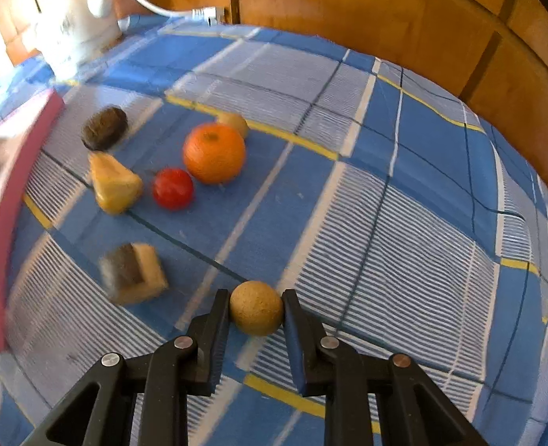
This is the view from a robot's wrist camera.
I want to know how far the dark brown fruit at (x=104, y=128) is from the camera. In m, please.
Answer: 0.151 m
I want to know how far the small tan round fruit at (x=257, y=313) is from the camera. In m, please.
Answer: 0.102 m
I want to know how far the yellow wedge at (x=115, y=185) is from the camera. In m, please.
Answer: 0.118 m
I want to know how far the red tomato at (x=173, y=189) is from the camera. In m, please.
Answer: 0.133 m
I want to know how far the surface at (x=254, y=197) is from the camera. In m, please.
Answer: 0.154 m
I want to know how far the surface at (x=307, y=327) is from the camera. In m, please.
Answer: 0.088 m
